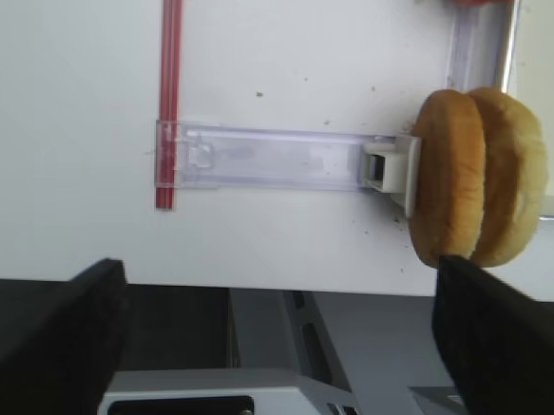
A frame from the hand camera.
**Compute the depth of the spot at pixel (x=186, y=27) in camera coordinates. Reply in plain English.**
The estimated depth of the spot at pixel (x=186, y=27) from the camera is 25.7 cm.

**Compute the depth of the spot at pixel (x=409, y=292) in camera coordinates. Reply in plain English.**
The estimated depth of the spot at pixel (x=409, y=292) from the camera is 30.1 cm.

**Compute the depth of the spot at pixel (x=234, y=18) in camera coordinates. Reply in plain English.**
The estimated depth of the spot at pixel (x=234, y=18) from the camera is 25.8 cm.

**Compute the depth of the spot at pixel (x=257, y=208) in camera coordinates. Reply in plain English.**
The estimated depth of the spot at pixel (x=257, y=208) from the camera is 28.2 cm.

